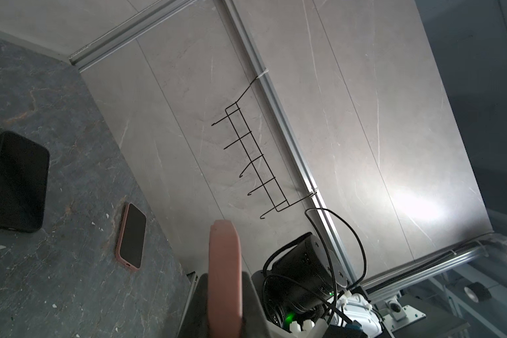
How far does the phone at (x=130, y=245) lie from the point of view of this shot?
About 51.1 centimeters from the camera.
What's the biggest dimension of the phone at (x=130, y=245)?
Approximately 15.3 centimeters.
